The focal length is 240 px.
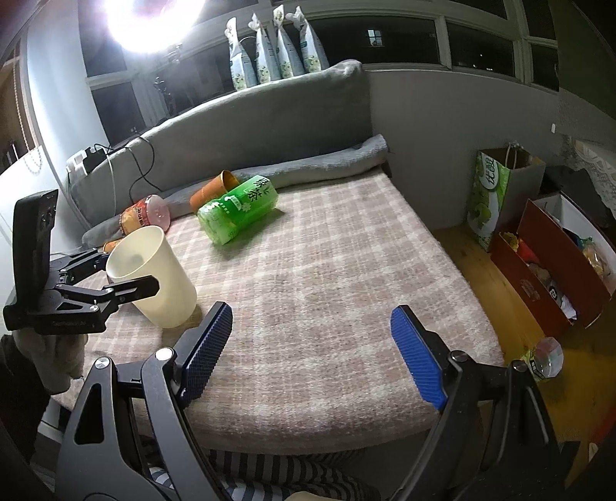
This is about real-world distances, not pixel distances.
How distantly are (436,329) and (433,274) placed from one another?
62 millimetres

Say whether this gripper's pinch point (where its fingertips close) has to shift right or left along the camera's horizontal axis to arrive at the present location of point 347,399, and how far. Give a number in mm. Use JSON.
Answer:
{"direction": "right", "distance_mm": 30}

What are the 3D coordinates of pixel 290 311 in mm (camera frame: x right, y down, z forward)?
(-18, 67, 234)

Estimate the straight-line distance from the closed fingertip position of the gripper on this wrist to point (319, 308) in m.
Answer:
0.105

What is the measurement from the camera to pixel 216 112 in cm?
37.9

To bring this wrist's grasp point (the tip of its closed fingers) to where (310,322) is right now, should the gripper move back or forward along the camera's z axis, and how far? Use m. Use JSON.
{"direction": "forward", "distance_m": 0.090}

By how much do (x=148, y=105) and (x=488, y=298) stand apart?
1592mm

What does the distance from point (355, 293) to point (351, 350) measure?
62 millimetres

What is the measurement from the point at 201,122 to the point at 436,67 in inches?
49.25

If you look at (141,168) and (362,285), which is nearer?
(362,285)

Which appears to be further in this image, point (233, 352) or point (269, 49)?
point (269, 49)

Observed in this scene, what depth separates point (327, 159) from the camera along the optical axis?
405 mm

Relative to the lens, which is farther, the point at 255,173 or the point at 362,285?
the point at 255,173

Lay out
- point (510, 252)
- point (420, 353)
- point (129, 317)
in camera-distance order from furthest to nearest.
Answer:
point (510, 252)
point (129, 317)
point (420, 353)

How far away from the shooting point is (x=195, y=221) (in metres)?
0.430

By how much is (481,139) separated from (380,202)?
38.0 cm

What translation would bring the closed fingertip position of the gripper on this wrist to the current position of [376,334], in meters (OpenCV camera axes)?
(0.059, 0.043, 0.065)

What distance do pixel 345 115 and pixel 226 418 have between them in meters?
0.489

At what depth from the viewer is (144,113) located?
88.3 cm

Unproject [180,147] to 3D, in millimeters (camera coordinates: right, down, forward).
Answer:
(-267, -203, 414)

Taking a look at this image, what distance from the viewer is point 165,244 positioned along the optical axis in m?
0.202

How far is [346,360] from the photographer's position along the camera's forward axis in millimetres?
183

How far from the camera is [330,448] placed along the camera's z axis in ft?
0.461

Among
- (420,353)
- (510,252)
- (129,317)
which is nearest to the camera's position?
(420,353)

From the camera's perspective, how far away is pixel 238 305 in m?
0.253

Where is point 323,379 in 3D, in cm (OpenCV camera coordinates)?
(1.3, 11.2, 17.4)

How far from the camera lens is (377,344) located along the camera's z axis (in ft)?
0.614
